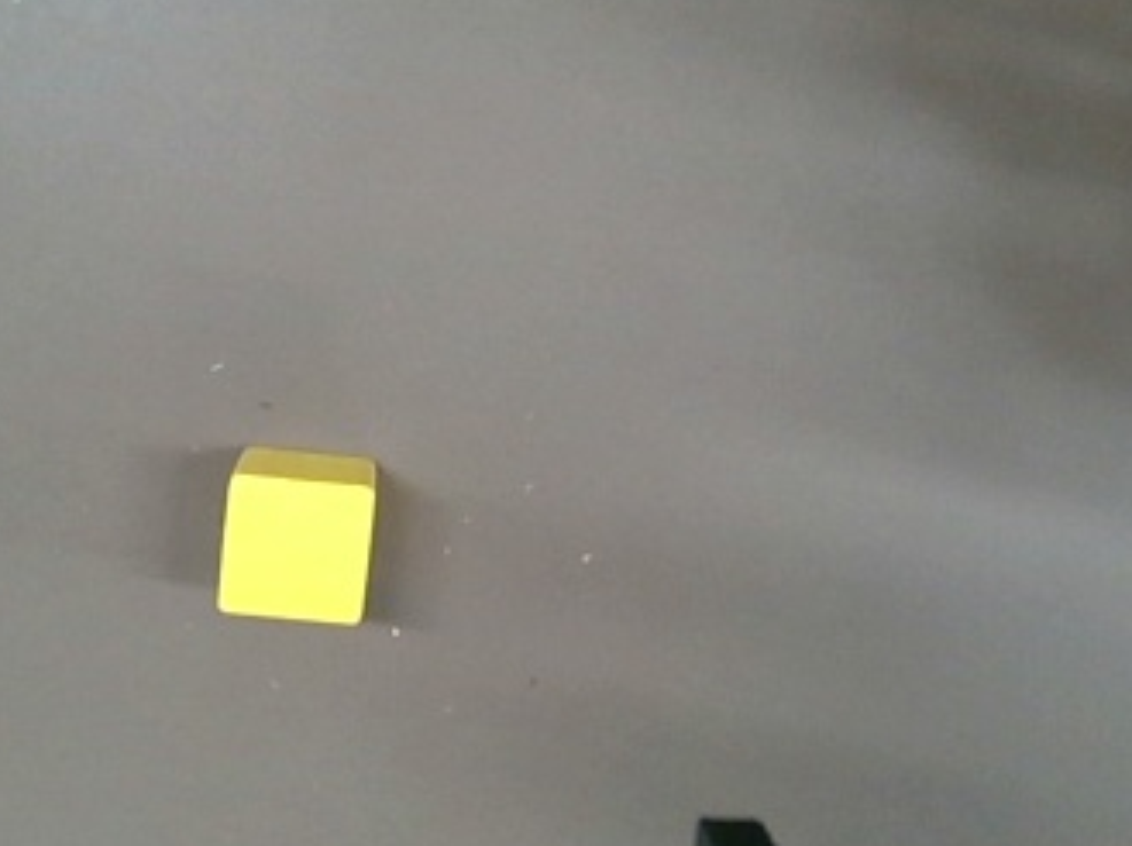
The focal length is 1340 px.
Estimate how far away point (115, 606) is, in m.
0.507
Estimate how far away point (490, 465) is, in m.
0.498
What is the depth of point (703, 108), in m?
0.480
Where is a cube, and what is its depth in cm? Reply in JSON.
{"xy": [301, 534], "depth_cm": 45.6}
